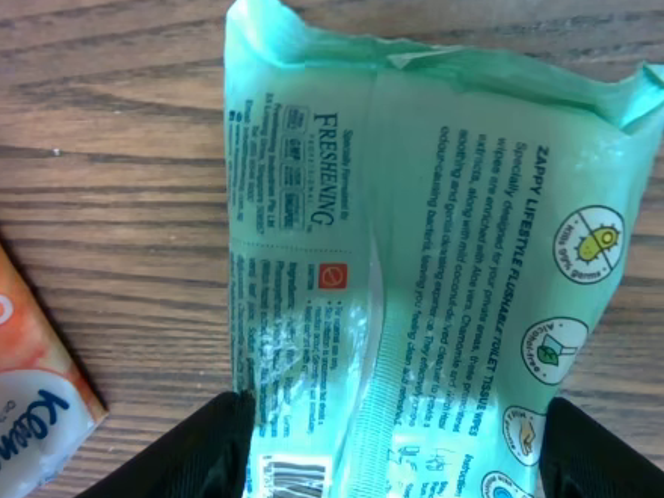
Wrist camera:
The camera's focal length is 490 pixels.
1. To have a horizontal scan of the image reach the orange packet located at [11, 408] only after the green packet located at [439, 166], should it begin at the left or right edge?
right
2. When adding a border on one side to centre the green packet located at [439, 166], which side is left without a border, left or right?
left
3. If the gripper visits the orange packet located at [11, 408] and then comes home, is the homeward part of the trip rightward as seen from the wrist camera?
yes
